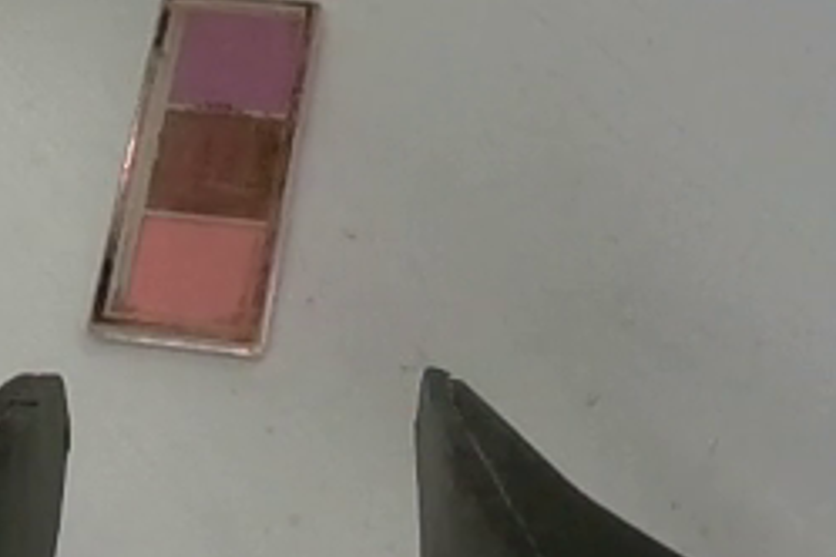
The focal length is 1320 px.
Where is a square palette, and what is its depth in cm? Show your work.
Position in the image: (199, 213)
Edge pixels: (129, 156), (288, 183)
Apparent span = √((288 - 129)² + (183 - 156)²) = 161 px
Actual span ≈ 4.5 cm
Distance from the camera = focal length × actual span / apparent span = 1320 × 4.5 / 161 = 36.9 cm
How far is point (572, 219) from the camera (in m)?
0.349
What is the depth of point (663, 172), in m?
0.351
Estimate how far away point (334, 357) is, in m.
0.342
